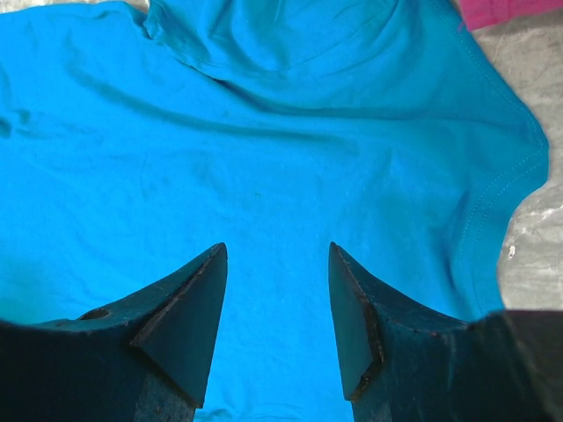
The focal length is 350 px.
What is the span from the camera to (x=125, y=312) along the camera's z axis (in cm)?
7.7

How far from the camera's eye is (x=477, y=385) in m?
0.037

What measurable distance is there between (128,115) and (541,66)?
0.303 meters

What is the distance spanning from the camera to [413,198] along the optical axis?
9.40 inches

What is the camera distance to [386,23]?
21.3 cm

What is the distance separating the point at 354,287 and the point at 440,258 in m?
0.173

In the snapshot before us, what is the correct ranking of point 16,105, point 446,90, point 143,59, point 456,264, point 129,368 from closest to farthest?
1. point 129,368
2. point 446,90
3. point 456,264
4. point 143,59
5. point 16,105

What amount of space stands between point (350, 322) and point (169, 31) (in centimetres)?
25.4

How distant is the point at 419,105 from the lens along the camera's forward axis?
0.222m

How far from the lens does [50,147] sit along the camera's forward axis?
34.1 cm

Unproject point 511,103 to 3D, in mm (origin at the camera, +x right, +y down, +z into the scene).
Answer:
(133, -64, 205)

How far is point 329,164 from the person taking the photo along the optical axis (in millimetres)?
253

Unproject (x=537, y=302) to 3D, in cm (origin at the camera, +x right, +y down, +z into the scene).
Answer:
(16.9, 6.3, 23.2)

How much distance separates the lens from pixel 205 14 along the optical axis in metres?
0.249

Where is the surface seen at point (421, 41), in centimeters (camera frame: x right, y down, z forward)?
(8.2, -10.3, 21.1)

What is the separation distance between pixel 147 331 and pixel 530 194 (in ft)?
0.773

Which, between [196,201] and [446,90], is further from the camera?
[196,201]

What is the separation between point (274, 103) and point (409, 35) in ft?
0.326

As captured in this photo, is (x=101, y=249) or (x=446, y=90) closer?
(x=446, y=90)

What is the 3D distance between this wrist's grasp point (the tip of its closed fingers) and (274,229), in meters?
0.135

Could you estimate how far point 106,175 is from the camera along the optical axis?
32.8cm

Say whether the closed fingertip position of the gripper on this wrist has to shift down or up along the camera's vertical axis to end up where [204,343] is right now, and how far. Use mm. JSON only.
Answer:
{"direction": "down", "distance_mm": 25}

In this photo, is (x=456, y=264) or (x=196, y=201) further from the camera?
(x=196, y=201)

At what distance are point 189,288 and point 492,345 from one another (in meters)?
0.078

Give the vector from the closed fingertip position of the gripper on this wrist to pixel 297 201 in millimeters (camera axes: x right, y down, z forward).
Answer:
(12, -24, 121)

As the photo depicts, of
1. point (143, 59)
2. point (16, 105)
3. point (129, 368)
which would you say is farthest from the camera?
point (16, 105)

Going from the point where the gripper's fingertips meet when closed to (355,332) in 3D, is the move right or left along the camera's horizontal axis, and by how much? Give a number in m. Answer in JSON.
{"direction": "right", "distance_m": 0.022}
